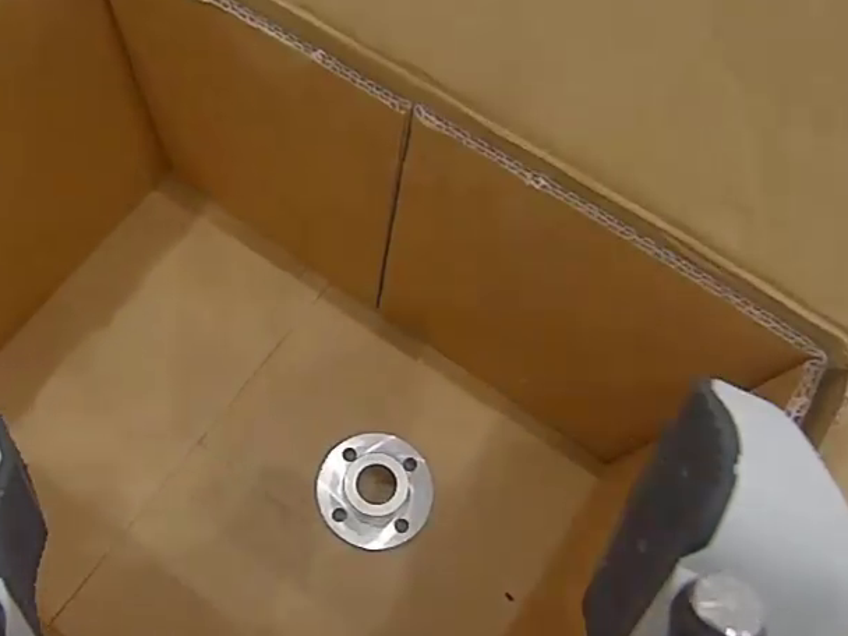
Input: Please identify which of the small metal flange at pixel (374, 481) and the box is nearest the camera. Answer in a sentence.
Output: The closer one is the box.
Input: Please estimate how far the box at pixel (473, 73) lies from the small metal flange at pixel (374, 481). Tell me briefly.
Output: Best guess: 0.196m.
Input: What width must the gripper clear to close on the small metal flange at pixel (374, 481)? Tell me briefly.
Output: Looks like 0.058m.
